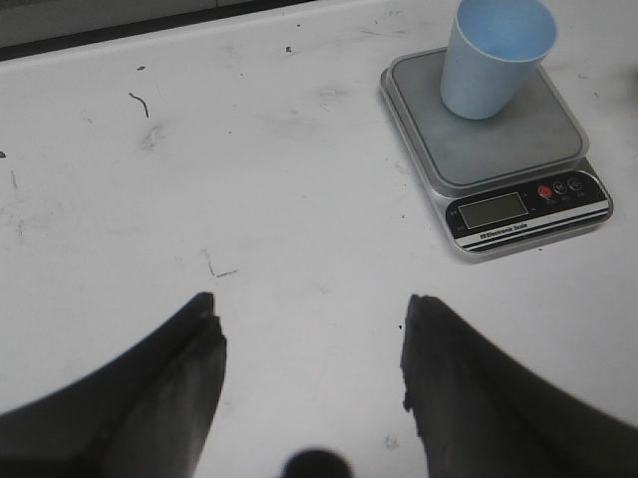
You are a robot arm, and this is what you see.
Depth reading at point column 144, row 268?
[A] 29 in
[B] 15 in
B
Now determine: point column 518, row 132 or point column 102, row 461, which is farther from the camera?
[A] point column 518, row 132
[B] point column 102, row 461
A
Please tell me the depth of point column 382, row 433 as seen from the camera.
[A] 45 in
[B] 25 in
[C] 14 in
C
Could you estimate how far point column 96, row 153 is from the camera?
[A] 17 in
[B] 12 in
A
